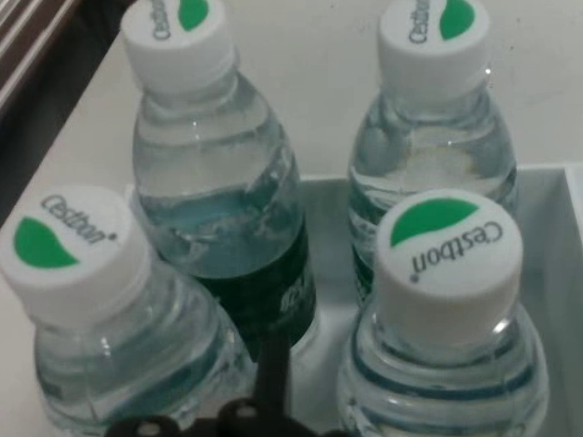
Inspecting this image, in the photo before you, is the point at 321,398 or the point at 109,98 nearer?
the point at 321,398

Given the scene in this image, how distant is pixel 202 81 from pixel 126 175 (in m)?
0.24

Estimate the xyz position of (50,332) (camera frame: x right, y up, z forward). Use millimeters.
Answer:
(-57, -27, 181)

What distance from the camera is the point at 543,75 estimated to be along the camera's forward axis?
464 millimetres

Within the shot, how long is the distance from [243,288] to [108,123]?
247 mm

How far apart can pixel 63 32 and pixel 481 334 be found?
0.66m

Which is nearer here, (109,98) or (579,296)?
(579,296)

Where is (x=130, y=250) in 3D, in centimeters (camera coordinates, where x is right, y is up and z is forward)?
(-3.7, -0.7, 17.2)

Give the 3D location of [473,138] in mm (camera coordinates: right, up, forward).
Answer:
(56, 24, 224)

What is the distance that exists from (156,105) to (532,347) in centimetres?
13.0

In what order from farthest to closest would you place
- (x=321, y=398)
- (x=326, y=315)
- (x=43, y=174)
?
1. (x=43, y=174)
2. (x=326, y=315)
3. (x=321, y=398)

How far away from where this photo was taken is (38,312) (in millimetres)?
173

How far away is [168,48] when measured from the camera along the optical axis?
0.21 m

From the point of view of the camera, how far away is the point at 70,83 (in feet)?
2.75

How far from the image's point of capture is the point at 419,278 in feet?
0.50

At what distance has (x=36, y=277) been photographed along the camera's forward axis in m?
0.17

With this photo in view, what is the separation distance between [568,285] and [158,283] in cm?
18.6

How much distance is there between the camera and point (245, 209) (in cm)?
25.4

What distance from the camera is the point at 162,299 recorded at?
0.621ft

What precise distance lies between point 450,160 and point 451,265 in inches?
3.17

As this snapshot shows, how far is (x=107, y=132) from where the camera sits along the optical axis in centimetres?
47.9

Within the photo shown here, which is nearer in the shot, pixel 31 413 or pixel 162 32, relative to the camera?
pixel 162 32

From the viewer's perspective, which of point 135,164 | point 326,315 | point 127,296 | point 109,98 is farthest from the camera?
point 109,98
